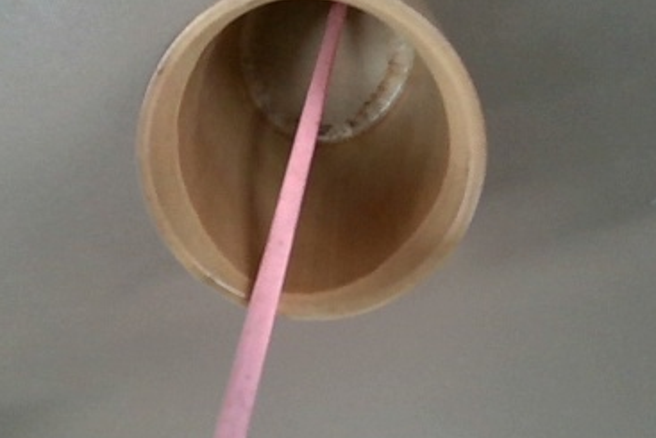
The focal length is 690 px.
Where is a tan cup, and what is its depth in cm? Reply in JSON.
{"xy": [424, 176], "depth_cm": 18.8}
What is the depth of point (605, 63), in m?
0.258
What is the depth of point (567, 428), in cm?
33.3
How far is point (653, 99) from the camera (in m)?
0.261
